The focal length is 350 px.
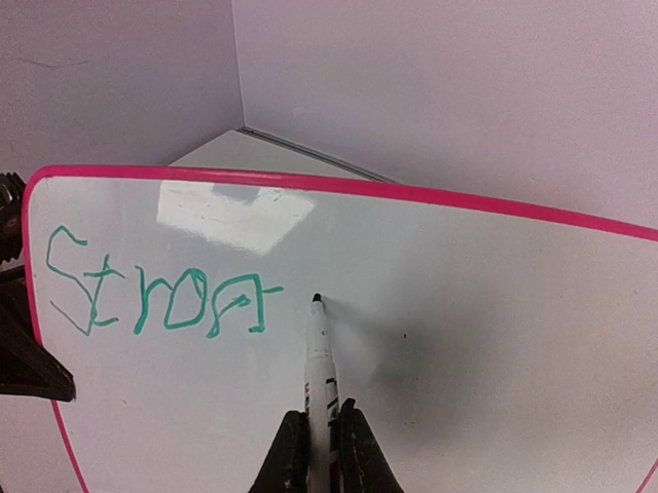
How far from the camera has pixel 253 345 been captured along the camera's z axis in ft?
0.47

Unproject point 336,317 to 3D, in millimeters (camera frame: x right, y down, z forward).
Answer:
(6, 28, 136)

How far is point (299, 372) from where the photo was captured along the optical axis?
142mm

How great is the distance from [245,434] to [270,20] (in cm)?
66.1

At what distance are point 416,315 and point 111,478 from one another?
223 mm

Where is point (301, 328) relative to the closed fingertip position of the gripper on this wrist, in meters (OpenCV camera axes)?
(-0.010, -0.019, 0.045)

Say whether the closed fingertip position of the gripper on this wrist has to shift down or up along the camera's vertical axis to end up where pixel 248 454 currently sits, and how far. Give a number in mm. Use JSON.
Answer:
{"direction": "down", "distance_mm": 52}

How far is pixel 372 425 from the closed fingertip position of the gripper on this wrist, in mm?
60

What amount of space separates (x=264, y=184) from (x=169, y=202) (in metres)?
0.04

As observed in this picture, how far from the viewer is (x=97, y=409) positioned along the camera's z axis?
16.2cm

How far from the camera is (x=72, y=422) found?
16.8 centimetres

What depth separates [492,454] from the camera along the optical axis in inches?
5.51

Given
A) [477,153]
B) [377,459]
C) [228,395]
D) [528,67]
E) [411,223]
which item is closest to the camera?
[377,459]

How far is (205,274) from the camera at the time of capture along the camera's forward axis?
13.9 cm

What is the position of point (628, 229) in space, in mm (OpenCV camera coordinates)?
(138, -8, 118)

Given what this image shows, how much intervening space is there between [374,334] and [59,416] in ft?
0.69

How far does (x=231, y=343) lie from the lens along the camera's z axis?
14.3cm

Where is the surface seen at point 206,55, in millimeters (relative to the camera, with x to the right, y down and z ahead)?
(-232, -384, 615)

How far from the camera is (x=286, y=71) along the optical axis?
0.62 metres

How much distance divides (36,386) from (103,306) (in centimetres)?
8.7

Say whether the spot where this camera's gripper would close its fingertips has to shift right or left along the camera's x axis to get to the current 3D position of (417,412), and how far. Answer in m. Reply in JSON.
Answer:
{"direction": "right", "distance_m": 0.040}

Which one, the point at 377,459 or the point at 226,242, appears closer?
the point at 377,459

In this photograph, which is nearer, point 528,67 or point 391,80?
point 528,67

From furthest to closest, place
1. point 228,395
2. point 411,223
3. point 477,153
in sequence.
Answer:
point 477,153 > point 228,395 > point 411,223

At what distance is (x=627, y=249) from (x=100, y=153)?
2.261 ft

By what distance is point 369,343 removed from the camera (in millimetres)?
137

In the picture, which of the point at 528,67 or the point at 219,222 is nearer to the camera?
the point at 219,222
